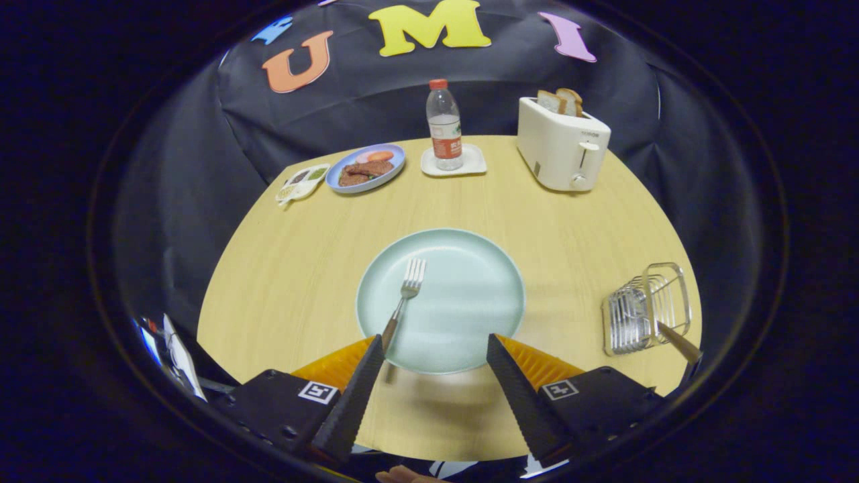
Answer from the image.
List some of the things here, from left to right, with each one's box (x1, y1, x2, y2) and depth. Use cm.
- blue plate: [325, 144, 405, 194]; 46.9 cm
- brown steak: [344, 160, 393, 177]; 44.4 cm
- light green plate: [356, 229, 525, 374]; 25.9 cm
- fork: [382, 258, 426, 353]; 27.9 cm
- white square plate: [421, 144, 487, 176]; 44.5 cm
- plastic water bottle: [426, 79, 463, 170]; 31.6 cm
- white toaster: [517, 97, 611, 191]; 27.7 cm

